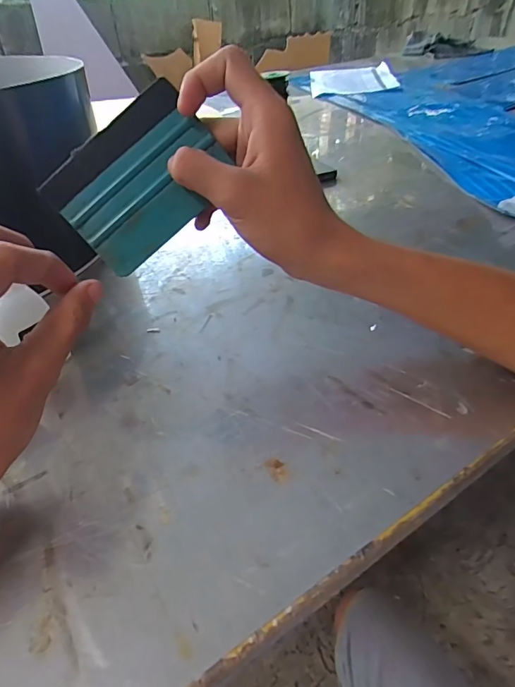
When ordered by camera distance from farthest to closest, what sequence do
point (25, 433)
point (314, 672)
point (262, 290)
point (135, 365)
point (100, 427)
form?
point (314, 672), point (262, 290), point (135, 365), point (100, 427), point (25, 433)

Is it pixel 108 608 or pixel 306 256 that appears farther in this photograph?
pixel 306 256

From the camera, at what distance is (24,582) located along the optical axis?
0.19 meters

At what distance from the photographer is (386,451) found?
0.766 ft

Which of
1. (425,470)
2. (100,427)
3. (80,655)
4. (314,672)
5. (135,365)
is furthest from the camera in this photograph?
(314,672)

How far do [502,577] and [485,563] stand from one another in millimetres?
36

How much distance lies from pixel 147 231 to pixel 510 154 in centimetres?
58.5

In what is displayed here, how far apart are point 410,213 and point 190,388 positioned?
13.78 inches

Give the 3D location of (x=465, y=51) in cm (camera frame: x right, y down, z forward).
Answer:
(85.1, -119.4, 176.5)

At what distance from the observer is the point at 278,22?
86.29 inches

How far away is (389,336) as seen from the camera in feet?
1.01

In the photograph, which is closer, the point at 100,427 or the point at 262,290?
the point at 100,427

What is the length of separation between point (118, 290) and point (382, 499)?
0.28 meters

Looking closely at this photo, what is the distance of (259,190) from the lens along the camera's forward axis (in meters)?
0.23

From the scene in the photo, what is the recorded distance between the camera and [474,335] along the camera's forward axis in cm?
25.3

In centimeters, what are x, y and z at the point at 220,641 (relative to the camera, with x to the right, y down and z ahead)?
(-1.5, 11.7, 16.9)

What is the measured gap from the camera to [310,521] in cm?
20.3

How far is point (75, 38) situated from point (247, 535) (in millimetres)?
1980

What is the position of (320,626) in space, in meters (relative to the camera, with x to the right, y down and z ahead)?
(0.121, 0.541, 0.824)

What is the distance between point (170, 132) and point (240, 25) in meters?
2.37

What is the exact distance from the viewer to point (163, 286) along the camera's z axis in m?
0.38

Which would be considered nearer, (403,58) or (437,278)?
(437,278)

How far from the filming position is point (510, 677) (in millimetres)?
735
